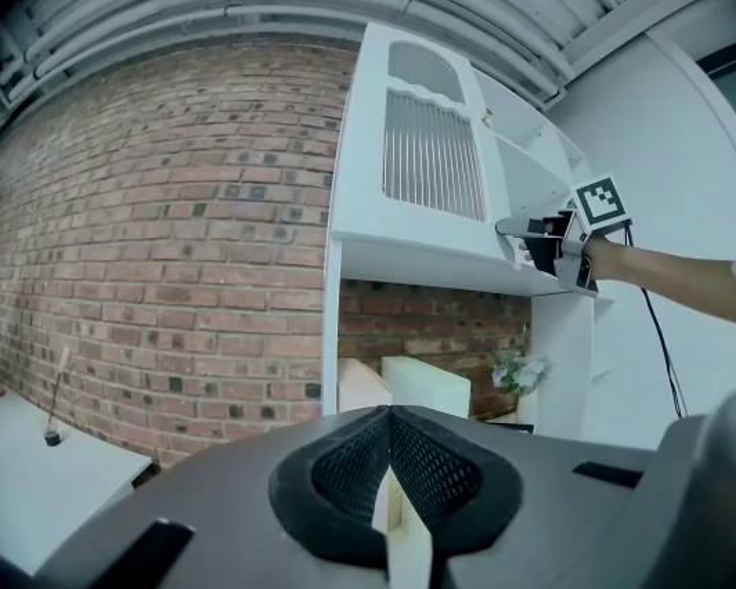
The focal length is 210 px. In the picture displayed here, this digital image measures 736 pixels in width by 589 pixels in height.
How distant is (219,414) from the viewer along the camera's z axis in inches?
17.52

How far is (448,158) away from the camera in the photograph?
305 mm

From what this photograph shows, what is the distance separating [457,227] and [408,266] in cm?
11.2

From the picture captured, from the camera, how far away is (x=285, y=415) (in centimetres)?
48.6

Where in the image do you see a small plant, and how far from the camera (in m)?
[516, 371], 0.510 m

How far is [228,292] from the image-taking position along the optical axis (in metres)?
0.488

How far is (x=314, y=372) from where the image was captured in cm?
51.6

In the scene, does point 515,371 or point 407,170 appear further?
point 515,371

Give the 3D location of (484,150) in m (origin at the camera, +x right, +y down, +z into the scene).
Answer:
(0.213, -0.277, 0.317)

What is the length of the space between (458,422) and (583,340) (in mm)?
670

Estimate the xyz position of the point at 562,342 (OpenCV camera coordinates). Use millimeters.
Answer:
(601, 146, 487)

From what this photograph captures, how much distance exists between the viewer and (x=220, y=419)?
1.457 feet

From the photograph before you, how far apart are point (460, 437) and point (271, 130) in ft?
2.718

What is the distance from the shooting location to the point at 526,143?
23.31 inches

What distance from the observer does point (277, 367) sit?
0.497 meters

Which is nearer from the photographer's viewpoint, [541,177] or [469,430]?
[469,430]

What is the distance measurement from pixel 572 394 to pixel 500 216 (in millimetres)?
594

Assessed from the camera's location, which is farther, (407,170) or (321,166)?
(321,166)
